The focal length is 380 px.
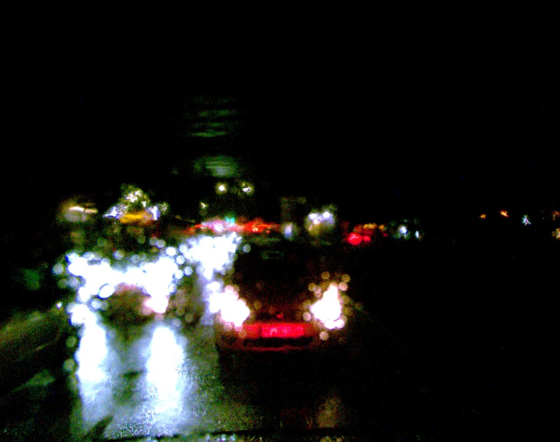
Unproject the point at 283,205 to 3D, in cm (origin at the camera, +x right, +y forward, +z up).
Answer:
(44, 4200, 178)

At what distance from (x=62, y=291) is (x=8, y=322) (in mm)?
1200

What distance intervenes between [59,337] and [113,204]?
78.2 meters

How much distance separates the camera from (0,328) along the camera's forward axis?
334 centimetres

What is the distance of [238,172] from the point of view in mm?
21430

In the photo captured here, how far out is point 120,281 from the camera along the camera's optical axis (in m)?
8.03

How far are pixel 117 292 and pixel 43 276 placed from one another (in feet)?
12.5

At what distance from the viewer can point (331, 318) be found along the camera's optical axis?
15.8 ft

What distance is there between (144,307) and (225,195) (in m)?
72.6

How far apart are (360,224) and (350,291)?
210ft

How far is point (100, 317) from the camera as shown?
7.83 meters

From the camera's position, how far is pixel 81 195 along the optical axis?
23861 mm

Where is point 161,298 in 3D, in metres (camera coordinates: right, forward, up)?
(-2.61, 8.31, -1.69)

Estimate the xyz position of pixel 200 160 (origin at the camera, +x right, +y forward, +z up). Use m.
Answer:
(-3.67, 17.80, 2.79)

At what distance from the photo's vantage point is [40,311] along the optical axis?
4.00m

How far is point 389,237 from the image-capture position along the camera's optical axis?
53924 mm

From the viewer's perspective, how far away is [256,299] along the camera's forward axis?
4.75 meters

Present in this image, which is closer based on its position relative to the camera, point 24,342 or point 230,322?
point 24,342

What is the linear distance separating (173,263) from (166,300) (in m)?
1.24
